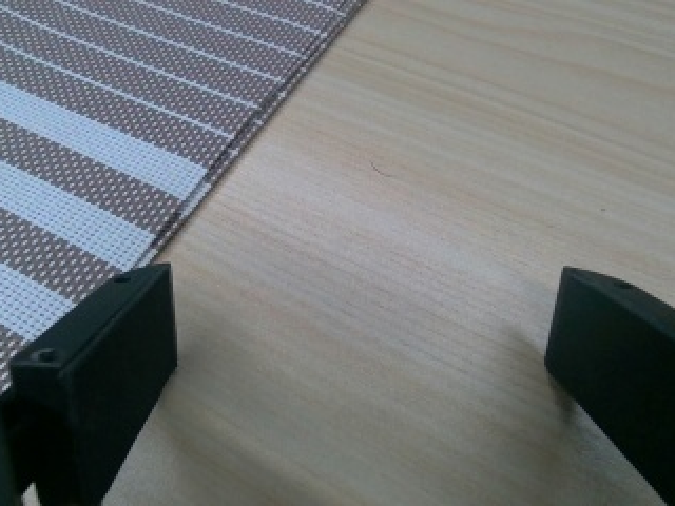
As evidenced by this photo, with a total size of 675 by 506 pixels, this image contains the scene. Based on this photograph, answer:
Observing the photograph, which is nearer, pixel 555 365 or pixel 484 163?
pixel 555 365

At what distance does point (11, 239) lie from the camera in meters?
0.113

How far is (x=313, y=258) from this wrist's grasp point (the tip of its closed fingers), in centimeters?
1.2

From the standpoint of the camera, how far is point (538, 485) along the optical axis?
95 millimetres

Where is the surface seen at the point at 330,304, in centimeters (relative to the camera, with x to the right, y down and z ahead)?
(-0.2, 1.2, 11.1)

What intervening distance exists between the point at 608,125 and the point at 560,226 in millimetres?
43

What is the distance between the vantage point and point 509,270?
118 millimetres

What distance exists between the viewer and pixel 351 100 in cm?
14.3

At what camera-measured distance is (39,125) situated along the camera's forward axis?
130 millimetres

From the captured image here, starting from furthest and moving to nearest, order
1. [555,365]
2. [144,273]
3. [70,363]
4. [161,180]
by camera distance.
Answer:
1. [161,180]
2. [555,365]
3. [144,273]
4. [70,363]

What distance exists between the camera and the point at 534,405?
103mm

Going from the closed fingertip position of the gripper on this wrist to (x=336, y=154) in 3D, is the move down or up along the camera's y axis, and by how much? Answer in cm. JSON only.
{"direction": "up", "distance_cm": 3.5}

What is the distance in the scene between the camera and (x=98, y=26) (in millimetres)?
151

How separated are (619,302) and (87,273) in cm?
11.2

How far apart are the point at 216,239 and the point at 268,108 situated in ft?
0.150

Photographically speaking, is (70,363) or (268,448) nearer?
(70,363)

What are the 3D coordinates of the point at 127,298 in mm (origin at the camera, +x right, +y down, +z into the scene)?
(-32, 7, 68)

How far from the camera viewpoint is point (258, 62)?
0.479ft

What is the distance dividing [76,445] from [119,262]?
6.5 centimetres

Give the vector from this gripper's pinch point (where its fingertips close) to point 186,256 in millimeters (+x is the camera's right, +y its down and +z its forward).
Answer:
(-42, -6, 3)

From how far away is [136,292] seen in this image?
0.231 feet

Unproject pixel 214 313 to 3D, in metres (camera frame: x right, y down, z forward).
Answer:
(-0.030, 0.014, 0.109)

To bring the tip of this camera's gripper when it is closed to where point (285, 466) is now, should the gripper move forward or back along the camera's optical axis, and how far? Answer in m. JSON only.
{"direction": "back", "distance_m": 0.018}

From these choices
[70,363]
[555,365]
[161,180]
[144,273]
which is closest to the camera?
[70,363]

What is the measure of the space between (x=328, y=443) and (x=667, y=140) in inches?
5.21

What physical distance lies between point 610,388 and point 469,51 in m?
0.120

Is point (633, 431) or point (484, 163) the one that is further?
point (484, 163)
